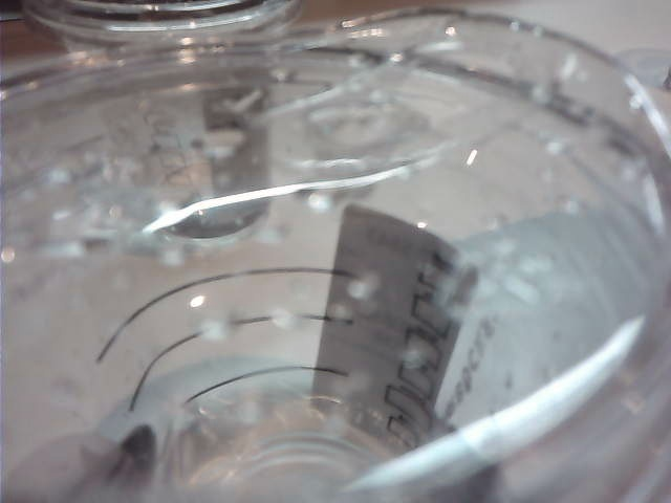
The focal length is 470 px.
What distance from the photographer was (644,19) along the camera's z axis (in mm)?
551

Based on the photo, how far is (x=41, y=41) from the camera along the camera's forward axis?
43.9 centimetres

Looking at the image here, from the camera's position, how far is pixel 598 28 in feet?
1.70
